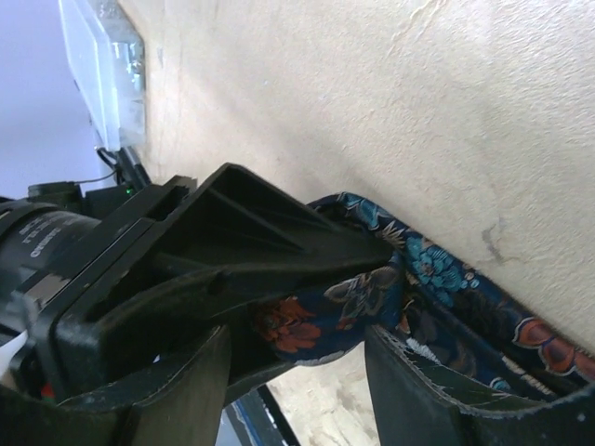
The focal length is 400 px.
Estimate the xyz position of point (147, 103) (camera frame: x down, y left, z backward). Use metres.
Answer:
(-0.135, 0.169, -0.457)

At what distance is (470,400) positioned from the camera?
0.233 feet

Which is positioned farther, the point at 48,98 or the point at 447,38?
the point at 48,98

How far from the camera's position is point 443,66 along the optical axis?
0.448 feet

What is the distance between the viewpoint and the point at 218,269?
0.420 ft

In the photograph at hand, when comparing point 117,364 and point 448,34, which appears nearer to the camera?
point 117,364

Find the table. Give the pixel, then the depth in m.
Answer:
(503, 122), 0.124 m

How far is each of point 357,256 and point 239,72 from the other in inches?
6.27

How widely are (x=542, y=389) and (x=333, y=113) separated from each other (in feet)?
0.45

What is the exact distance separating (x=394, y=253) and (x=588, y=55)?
0.09 m

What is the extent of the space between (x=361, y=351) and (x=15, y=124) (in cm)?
73.5

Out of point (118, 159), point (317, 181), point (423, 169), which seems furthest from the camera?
point (118, 159)

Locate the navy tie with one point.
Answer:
[440, 279]

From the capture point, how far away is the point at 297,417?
0.31m

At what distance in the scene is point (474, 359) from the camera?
0.14 m

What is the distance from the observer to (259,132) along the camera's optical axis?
255mm

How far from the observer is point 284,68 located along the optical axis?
0.22 m

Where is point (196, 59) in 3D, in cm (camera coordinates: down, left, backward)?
(-12.6, 7.7, -31.1)

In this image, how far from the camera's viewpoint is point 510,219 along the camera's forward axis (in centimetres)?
12.9
